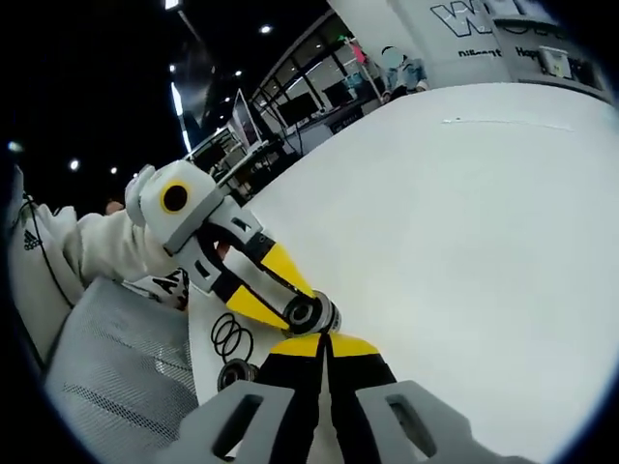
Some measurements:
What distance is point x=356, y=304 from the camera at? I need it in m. 0.142 m
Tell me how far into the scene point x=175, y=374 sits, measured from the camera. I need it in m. 0.176 m
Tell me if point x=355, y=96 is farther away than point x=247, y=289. yes
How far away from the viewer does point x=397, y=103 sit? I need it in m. 0.682 m
